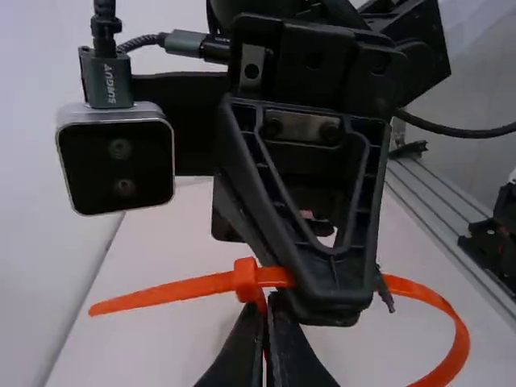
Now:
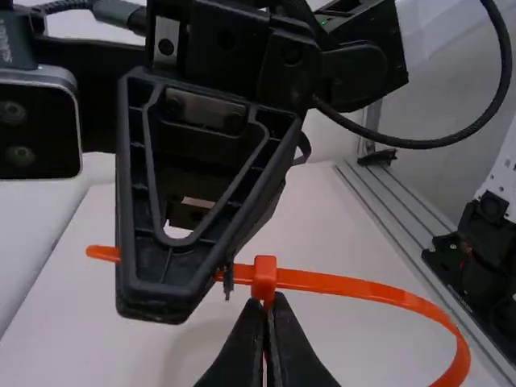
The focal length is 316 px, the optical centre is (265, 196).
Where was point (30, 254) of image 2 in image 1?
[89, 258]
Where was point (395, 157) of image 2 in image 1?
[425, 148]
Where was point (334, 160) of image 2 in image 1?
hidden
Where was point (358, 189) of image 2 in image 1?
[389, 182]
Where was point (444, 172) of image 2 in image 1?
[480, 160]
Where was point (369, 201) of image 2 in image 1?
[402, 194]
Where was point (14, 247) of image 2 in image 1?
[77, 251]
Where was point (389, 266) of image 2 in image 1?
[426, 255]
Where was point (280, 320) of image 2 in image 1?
on the gripper
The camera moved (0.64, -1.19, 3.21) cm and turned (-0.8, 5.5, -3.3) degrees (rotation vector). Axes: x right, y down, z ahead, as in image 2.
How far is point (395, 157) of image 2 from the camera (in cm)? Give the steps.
Same point in image 1: (425, 148)
Lens distortion: small
Without the rotation = (425, 148) rotated by (0.8, -5.5, 3.3) degrees = (391, 154)
Shift in x = 391 - 395 = -4 px, too small to triangulate
Depth ~ 85.0 cm
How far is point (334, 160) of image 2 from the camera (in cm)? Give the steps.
Same point in image 1: hidden, so can't triangulate
Depth ~ 93.7 cm
